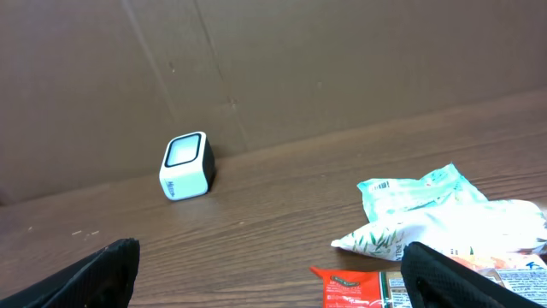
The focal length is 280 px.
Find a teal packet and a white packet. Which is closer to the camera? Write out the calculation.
Teal packet: pixel (394, 196), depth ~ 34.0 cm
White packet: pixel (491, 228), depth ~ 26.0 cm
Compare the depths: 26.0 < 34.0
Closer: white packet
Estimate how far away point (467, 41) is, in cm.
52.1
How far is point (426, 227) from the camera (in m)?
0.27
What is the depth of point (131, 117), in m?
0.67
